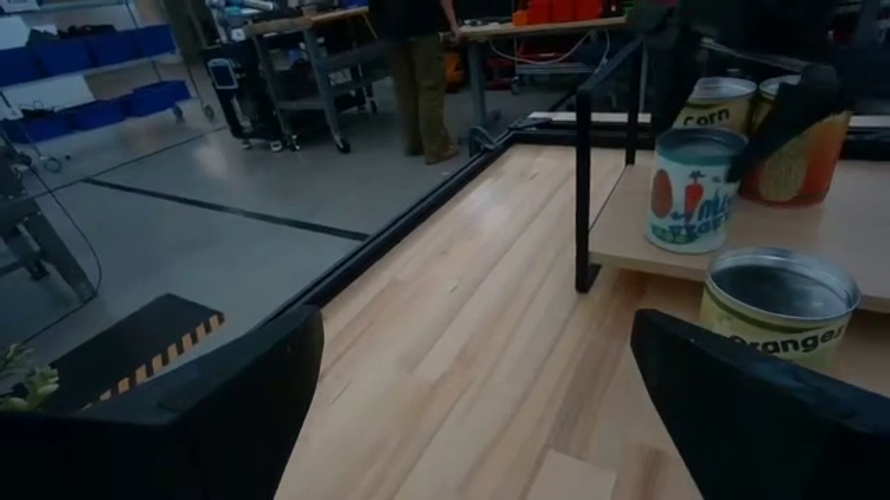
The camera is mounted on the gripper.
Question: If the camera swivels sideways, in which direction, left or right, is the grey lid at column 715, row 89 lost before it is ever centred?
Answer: left

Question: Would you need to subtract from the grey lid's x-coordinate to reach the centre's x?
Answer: yes

